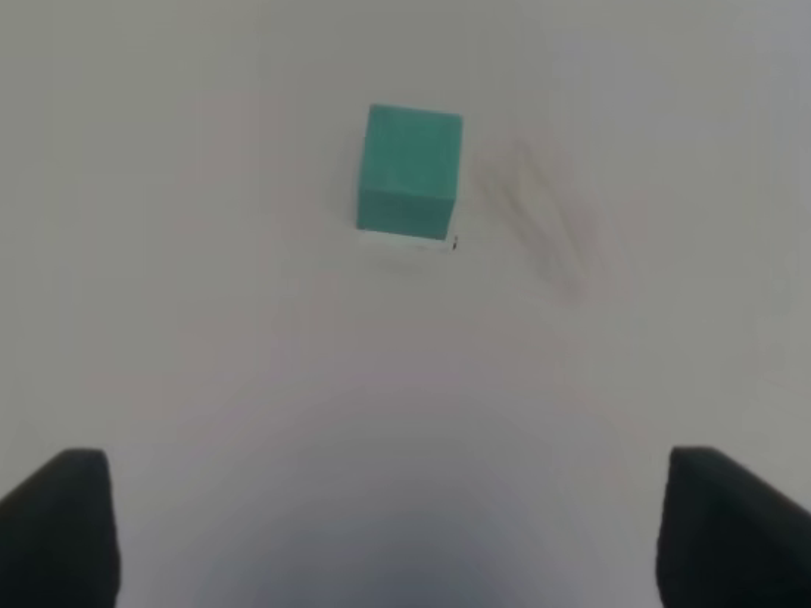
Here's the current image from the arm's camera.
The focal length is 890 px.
left or right the lone teal cube ... right
